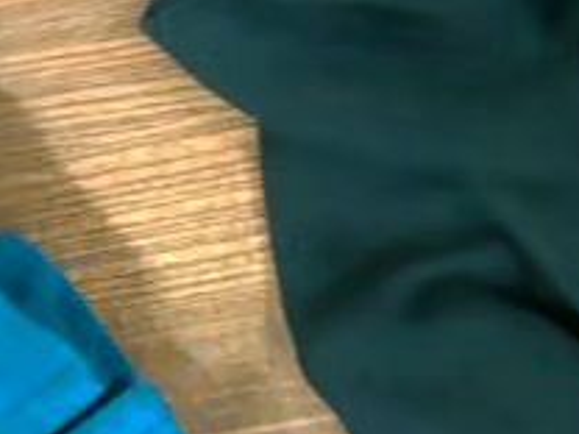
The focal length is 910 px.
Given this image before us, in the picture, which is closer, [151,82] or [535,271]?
[535,271]

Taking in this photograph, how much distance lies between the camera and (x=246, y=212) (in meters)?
0.22

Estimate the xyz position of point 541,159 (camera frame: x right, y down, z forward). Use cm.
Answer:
(4.9, -1.2, 19.1)

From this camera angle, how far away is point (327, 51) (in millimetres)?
199

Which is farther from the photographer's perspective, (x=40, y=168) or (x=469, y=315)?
(x=40, y=168)

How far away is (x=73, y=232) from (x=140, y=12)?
0.06m

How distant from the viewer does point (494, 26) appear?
19.1 centimetres

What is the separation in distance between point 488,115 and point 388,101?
2.0cm

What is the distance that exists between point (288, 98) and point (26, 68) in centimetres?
7.3

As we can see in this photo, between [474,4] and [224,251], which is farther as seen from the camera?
[224,251]

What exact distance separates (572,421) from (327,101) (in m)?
0.08

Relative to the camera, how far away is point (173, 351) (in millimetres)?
217

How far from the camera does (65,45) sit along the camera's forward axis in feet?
0.75

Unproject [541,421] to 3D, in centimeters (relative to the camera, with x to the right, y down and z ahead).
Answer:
(4.9, 4.1, 19.4)

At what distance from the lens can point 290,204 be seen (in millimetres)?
214

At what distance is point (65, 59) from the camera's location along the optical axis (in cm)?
22.8

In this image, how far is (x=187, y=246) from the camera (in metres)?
0.22

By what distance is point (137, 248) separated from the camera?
0.725ft

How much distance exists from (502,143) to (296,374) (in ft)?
0.23

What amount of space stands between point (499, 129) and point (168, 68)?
3.24 inches

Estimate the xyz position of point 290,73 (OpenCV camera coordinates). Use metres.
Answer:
(0.000, -0.032, 0.201)
